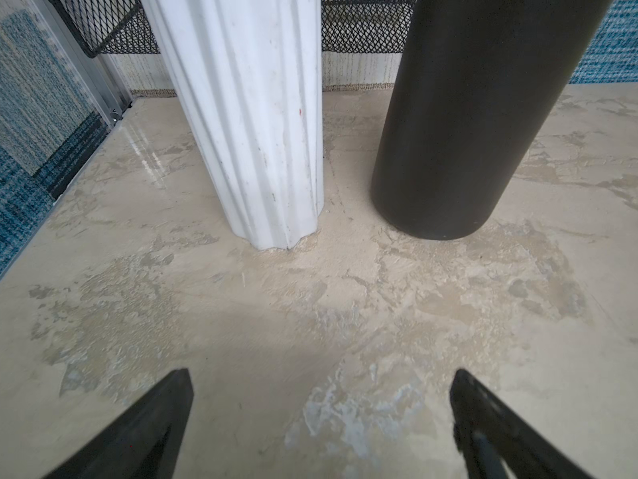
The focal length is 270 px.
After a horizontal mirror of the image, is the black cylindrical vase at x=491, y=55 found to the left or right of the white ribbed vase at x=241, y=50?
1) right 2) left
2
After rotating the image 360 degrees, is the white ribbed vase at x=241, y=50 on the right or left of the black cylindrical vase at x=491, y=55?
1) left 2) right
1
